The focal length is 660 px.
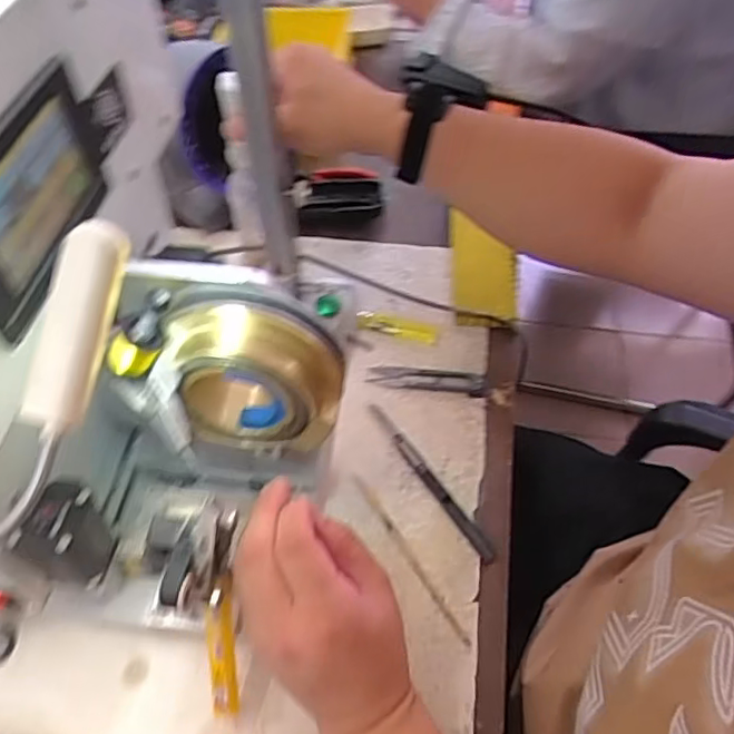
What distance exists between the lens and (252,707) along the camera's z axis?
1.392 ft

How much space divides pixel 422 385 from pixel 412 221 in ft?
0.715

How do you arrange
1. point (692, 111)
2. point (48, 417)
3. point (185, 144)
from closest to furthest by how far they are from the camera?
point (48, 417)
point (185, 144)
point (692, 111)

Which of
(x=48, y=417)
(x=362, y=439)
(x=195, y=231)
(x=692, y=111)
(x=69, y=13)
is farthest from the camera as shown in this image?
(x=692, y=111)

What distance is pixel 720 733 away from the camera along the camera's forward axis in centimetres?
32.0

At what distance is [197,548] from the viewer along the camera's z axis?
0.366m

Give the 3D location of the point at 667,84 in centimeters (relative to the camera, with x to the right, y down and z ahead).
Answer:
(40.6, -38.2, 90.2)

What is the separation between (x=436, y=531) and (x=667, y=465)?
279 millimetres

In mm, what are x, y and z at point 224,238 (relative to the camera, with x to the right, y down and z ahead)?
(-159, -142, 729)

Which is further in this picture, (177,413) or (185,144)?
(185,144)

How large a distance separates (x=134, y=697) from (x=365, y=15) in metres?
0.924

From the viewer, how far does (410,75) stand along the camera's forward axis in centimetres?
54.8

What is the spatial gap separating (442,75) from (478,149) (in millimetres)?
73

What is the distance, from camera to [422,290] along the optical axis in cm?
67.4

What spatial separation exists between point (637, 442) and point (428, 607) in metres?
0.311

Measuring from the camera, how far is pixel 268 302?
382 millimetres

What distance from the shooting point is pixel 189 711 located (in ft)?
1.394

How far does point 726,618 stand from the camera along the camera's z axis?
359 mm

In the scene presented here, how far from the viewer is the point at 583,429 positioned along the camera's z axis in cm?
134.7

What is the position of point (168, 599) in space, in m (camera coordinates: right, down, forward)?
(-0.108, 0.126, 0.355)

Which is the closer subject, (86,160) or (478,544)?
(86,160)

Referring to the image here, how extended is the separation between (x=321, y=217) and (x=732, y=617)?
542mm

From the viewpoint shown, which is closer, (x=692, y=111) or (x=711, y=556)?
(x=711, y=556)
